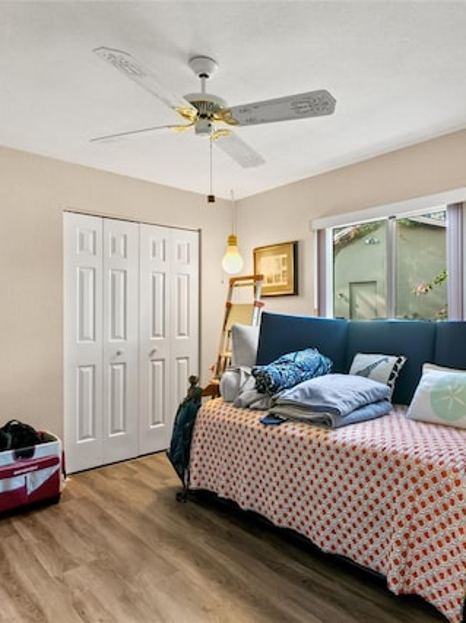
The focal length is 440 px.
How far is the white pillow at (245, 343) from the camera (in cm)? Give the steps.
Opposite edges: (245, 325), (241, 367)
Actual size: about 33.6 cm
Size in pixels = sqrt((245 - 241)^2 + (367 - 325)^2) = 42 px
Distance = focal length * actual size / size in pixels = 440 * 33.6 / 42 = 352.0 cm
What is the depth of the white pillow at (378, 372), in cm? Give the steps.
Opposite edges: (353, 357), (399, 374)
Actual size: about 32.0 cm
Size in pixels = sqrt((399 - 353)^2 + (374 - 357)^2) = 49 px
Distance = focal length * actual size / size in pixels = 440 * 32.0 / 49 = 287.3 cm
